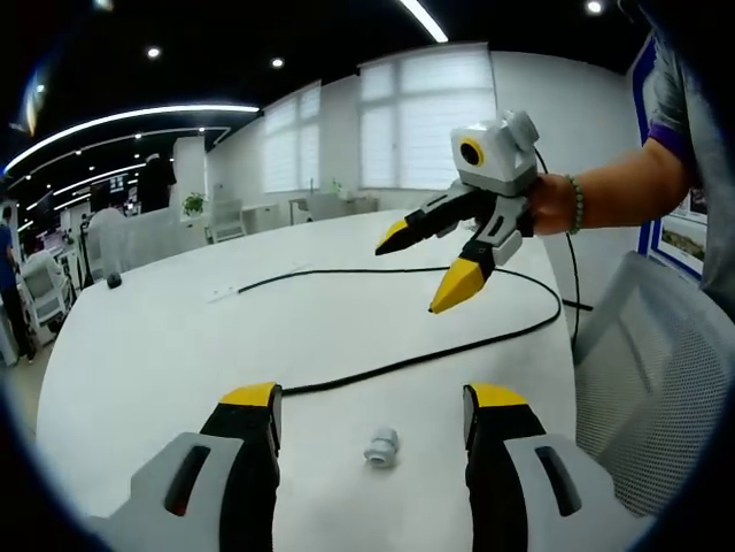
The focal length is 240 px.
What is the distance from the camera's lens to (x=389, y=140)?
270.7 centimetres

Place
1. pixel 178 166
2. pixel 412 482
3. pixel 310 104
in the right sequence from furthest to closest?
pixel 178 166, pixel 310 104, pixel 412 482

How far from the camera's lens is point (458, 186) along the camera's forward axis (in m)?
0.244

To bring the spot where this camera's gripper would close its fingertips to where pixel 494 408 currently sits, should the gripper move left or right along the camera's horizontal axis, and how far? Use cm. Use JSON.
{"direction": "right", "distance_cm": 4.6}

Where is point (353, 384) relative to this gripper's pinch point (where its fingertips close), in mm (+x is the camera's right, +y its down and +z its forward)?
(-22, 53, 122)

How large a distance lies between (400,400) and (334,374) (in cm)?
7.9

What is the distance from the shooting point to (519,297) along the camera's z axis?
420 mm

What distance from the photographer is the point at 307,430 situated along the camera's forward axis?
180 mm

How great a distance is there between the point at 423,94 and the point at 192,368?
317.6cm

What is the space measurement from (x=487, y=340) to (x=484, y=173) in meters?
0.214

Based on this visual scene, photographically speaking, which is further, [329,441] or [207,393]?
[207,393]

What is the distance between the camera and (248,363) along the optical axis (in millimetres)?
257

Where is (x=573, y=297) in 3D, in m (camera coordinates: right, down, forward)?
(2.091, 0.197, 1.854)

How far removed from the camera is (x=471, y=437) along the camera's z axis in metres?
0.079

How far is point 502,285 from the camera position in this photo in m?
0.475

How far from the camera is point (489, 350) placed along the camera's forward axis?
11.07 inches

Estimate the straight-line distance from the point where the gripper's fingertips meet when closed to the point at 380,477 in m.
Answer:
0.096

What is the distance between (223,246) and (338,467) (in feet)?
3.158

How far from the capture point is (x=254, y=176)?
476.6cm

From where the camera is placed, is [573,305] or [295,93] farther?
[295,93]

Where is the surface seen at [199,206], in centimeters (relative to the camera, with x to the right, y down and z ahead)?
(-261.7, -109.3, 291.6)

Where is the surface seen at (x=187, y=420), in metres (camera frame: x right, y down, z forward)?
(-0.184, 0.143, 0.160)

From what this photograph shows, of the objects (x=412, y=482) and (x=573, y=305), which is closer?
(x=412, y=482)

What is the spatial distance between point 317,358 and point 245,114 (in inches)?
249.95

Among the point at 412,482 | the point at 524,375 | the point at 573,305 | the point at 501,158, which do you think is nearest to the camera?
the point at 412,482

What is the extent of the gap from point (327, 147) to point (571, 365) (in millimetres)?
3862

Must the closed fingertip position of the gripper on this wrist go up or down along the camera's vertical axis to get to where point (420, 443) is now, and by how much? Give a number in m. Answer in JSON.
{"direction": "down", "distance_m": 0.081}
